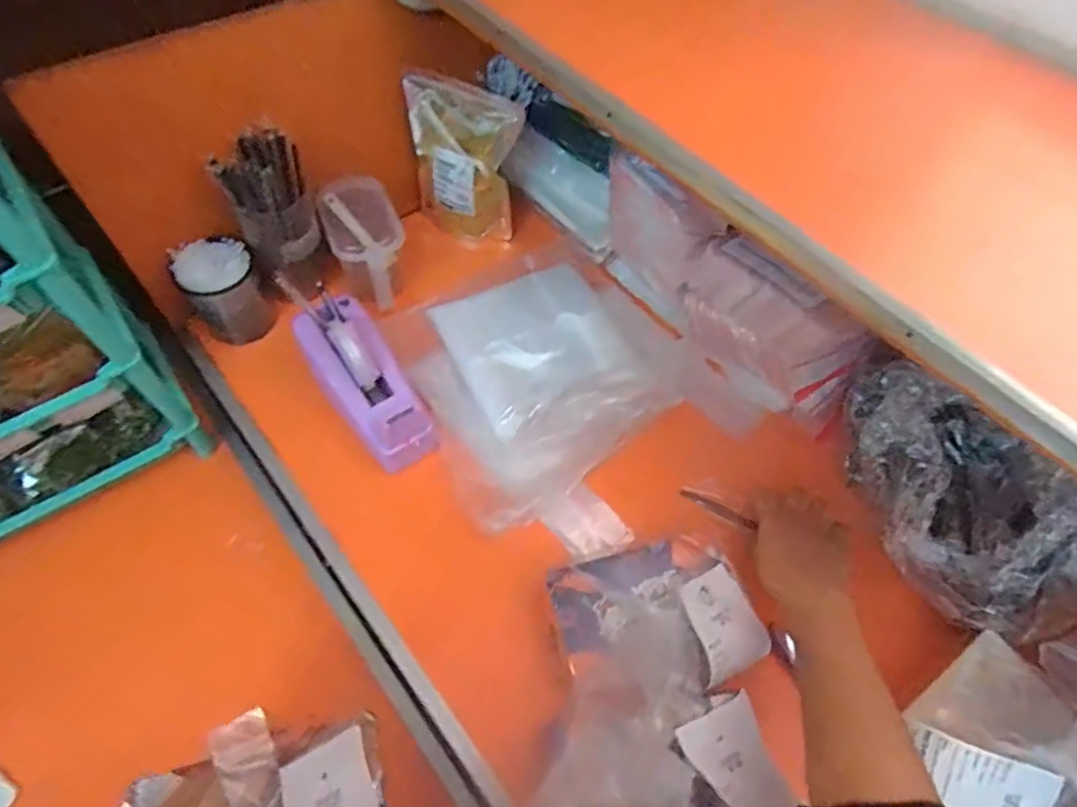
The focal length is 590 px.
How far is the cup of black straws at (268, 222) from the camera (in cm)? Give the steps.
Edges: (235, 140), (316, 292)
Physical size: about 19.9 cm
Size in the image = sqrt((316 - 235)^2 + (292 - 140)^2) = 172 px
Depth = focal length * physical size / size in the image = 590 * 19.9 / 172 = 68.3 cm
